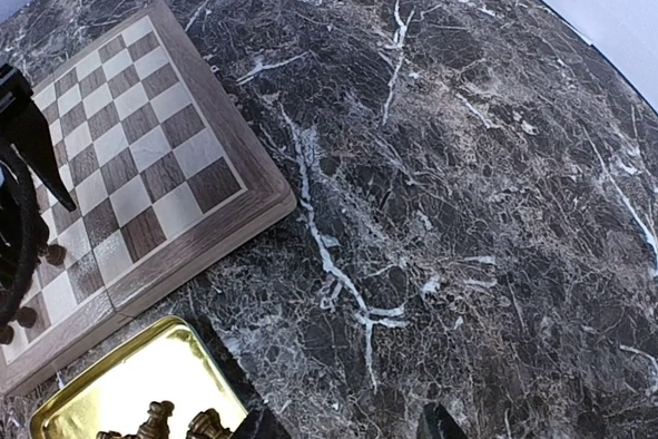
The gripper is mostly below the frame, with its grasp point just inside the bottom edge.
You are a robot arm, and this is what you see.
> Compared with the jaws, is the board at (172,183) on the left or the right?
left
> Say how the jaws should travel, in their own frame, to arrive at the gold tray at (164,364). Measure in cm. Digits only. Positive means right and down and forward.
(-12.4, 9.3, 10.3)
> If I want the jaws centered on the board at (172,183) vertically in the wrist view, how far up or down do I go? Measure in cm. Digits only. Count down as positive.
-1.1
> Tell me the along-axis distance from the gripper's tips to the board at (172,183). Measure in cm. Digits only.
17.1
